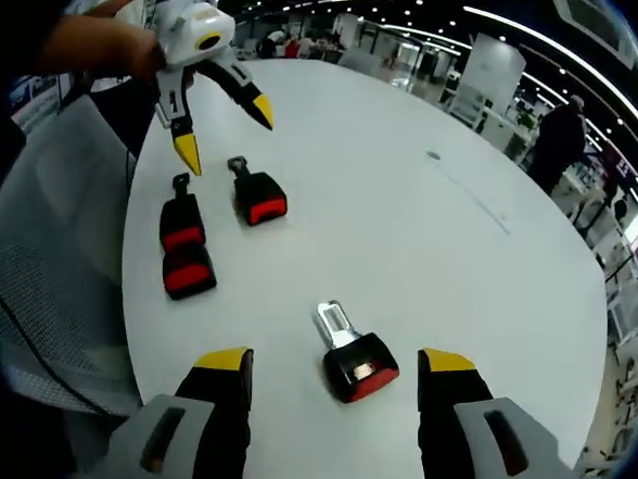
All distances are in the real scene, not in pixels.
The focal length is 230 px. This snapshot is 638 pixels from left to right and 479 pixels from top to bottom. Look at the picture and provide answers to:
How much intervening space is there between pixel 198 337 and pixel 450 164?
615 mm

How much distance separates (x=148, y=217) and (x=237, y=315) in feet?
0.646

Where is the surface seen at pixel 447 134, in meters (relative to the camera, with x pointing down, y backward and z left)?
(-0.384, -0.681, -0.464)

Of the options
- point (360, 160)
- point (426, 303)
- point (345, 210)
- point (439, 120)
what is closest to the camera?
point (426, 303)

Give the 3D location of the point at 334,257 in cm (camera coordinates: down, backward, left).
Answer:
(2.1, -26.0, -1.8)

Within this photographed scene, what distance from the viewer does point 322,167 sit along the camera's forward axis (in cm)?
37.4

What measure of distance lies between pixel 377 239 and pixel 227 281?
0.609 ft

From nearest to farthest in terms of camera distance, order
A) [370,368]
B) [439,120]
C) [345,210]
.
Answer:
[370,368] < [345,210] < [439,120]

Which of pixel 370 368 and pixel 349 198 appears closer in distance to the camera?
pixel 370 368

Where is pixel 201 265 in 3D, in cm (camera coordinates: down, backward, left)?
(2.4, -19.4, 11.0)

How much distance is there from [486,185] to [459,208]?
0.712 feet

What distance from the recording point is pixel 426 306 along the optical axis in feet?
0.764

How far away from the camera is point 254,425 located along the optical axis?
0.138 metres

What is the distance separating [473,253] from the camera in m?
0.300

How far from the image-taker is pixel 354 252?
0.882 feet

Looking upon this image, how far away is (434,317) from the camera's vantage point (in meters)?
0.225

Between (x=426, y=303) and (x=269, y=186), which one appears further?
(x=269, y=186)

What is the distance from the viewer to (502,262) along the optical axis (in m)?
0.300

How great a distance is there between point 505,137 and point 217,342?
116.72 inches

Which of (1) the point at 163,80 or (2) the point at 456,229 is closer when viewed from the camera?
(1) the point at 163,80

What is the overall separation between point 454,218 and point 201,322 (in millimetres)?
395

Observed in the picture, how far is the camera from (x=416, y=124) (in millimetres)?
662

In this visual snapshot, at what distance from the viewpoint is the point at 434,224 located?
327 millimetres
